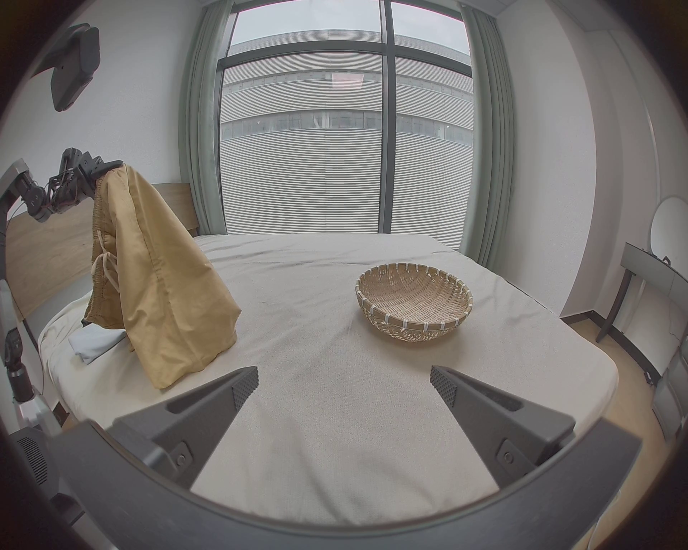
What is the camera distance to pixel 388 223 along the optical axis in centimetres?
143.3

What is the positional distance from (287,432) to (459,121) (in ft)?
6.625

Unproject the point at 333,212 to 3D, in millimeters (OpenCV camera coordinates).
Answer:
(-85, -529, 1502)

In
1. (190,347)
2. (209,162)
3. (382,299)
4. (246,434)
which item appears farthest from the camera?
(209,162)

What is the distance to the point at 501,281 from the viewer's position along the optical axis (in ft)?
2.063

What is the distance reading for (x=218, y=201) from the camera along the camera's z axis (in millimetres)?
1294

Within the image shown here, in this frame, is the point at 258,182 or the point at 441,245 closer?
the point at 441,245

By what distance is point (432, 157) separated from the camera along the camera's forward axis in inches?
48.58

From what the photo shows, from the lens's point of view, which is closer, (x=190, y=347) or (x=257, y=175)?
(x=190, y=347)

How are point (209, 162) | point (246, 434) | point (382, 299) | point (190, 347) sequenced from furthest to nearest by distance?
point (209, 162)
point (382, 299)
point (190, 347)
point (246, 434)

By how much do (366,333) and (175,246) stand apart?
1.356 ft

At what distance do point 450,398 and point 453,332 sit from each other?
0.374m

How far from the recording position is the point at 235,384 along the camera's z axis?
7.0 centimetres

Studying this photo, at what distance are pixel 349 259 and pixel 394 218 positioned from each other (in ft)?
2.679

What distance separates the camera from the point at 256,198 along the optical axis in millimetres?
1415

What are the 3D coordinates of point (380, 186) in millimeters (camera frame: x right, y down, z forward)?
(303, -743, 1431)

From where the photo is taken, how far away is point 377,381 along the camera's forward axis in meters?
0.278

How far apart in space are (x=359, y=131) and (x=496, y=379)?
167.9 cm

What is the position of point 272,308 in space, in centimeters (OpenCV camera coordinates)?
(-18.9, 8.6, 47.2)

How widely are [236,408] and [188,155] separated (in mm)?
1885

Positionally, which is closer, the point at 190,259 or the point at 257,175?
the point at 190,259

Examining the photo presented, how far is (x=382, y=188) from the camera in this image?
1.393m

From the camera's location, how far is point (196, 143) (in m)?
1.030
